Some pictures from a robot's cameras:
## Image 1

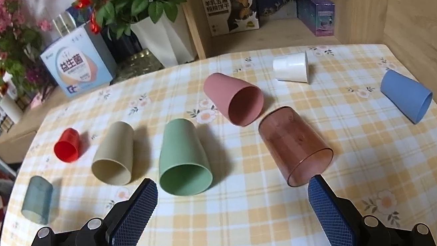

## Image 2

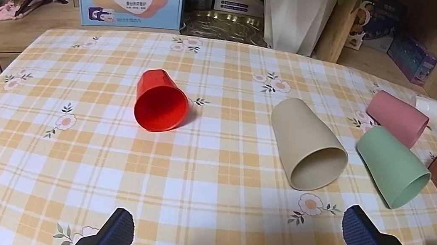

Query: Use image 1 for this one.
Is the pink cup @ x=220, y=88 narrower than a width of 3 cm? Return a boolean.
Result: false
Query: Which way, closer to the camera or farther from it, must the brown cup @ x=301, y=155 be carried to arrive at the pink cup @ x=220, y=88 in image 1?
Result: farther
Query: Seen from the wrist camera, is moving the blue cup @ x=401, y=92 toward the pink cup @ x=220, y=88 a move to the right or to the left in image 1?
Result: left
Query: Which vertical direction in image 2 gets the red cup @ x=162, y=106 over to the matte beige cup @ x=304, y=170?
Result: down
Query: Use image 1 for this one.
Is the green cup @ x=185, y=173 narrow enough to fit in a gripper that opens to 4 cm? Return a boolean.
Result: false
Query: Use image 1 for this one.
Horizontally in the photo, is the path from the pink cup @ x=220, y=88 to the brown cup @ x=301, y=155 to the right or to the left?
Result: right
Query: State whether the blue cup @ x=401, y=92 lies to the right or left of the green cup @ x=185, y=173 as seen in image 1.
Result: right
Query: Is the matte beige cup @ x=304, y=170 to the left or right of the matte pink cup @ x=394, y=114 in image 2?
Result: left
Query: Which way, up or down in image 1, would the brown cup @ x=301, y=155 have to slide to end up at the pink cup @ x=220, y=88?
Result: up
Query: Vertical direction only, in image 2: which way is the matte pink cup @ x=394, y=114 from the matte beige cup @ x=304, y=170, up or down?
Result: up
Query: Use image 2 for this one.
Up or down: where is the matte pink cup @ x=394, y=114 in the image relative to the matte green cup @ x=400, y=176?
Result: up
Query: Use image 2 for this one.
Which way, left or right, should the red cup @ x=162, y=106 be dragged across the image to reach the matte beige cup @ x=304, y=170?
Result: right
